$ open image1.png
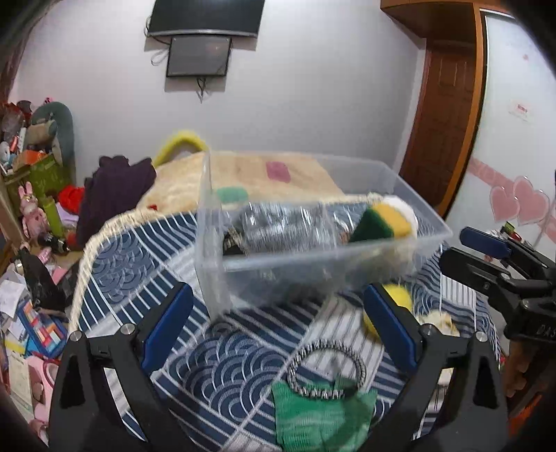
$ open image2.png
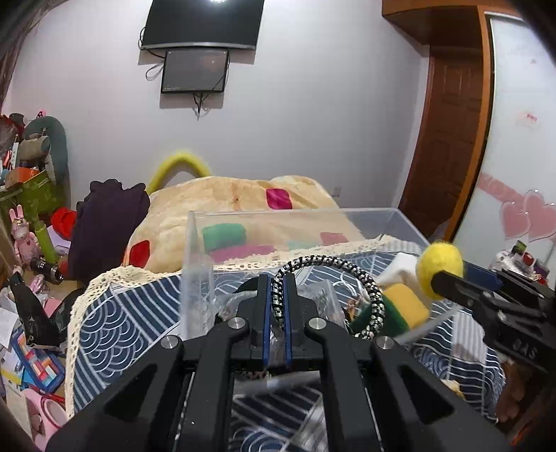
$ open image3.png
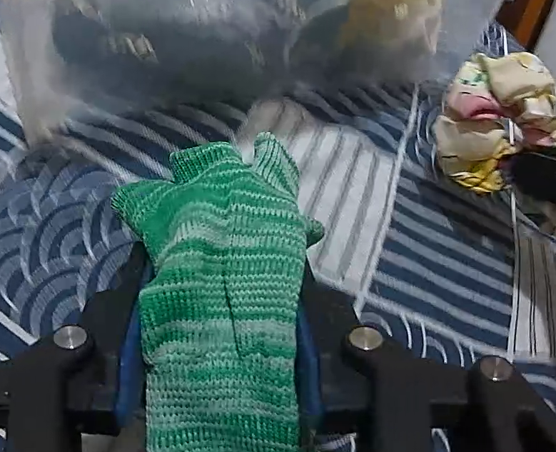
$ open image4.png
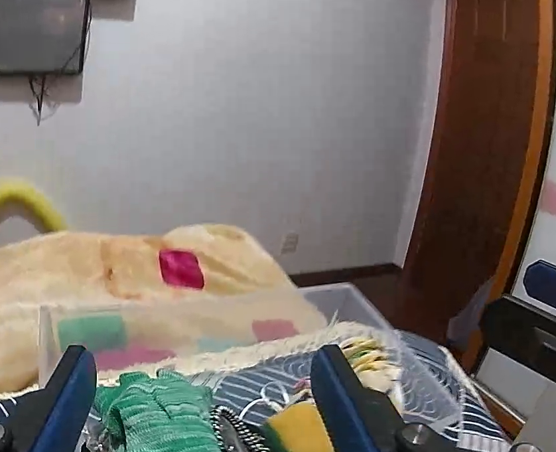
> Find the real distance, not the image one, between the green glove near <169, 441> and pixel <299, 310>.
19.8 centimetres
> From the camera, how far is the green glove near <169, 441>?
16.0 centimetres
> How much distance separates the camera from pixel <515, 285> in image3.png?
18.4 centimetres
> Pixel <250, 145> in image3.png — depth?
18.7 centimetres
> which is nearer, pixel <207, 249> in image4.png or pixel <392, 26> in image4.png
Pixel <207, 249> in image4.png
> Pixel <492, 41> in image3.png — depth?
29.5 centimetres
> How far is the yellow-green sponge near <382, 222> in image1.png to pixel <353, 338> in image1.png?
10.5 centimetres
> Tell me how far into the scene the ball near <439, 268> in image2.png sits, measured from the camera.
13.1 centimetres
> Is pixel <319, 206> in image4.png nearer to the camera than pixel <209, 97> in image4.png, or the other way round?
Pixel <209, 97> in image4.png
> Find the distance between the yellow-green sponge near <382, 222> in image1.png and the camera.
16.1 centimetres
